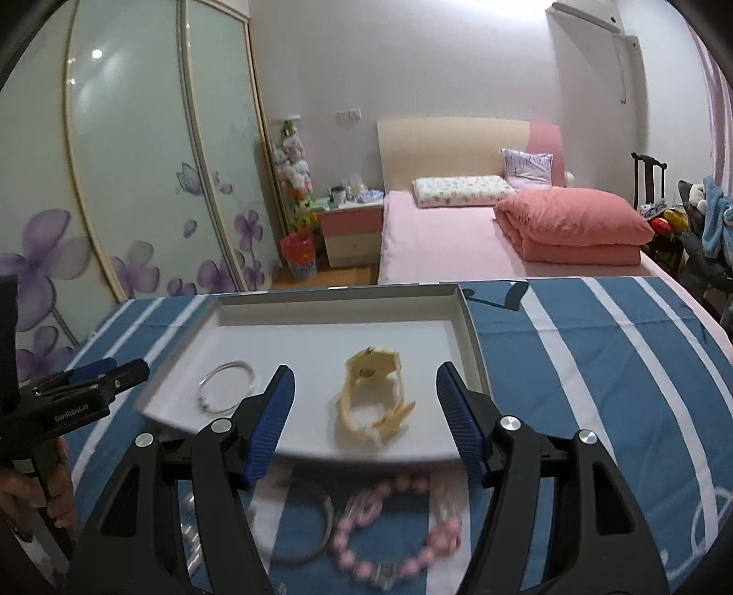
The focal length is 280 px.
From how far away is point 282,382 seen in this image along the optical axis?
104 millimetres

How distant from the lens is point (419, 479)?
0.166 m

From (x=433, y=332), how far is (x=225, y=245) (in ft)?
5.044

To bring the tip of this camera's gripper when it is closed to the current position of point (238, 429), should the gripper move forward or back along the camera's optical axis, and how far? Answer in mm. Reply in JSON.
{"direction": "back", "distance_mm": 56}

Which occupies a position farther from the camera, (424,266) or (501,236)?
(501,236)

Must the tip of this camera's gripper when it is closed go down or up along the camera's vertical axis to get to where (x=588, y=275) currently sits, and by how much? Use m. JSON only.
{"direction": "up", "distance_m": 0.124}

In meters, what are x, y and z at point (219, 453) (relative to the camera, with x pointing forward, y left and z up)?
(0.060, 0.040, -0.042)

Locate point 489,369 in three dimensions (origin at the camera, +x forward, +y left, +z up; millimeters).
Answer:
(249, -119, -69)

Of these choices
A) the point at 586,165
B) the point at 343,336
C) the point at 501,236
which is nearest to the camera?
the point at 343,336

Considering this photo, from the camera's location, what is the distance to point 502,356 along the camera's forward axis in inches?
10.17

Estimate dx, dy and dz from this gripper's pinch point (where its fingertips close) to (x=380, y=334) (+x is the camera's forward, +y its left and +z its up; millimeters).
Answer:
(183, -14, -5)

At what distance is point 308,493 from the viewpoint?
17.0cm

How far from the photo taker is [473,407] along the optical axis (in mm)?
83

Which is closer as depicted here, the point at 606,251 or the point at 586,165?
the point at 606,251

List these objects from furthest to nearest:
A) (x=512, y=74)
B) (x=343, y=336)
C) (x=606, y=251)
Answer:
(x=512, y=74) > (x=606, y=251) > (x=343, y=336)

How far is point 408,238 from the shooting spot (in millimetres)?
1302

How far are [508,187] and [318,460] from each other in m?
1.885

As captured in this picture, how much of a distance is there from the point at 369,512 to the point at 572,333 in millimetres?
279

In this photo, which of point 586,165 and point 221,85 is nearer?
point 221,85

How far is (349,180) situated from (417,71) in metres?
1.032

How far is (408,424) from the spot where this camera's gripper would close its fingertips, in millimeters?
112

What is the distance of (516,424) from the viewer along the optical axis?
70 millimetres

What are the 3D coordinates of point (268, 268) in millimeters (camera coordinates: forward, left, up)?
(2014, 731, 210)

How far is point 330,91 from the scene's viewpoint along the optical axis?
169.5 cm

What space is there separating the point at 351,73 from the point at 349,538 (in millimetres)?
2334

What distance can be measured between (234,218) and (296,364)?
160.0cm

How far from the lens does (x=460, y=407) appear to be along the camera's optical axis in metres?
0.087
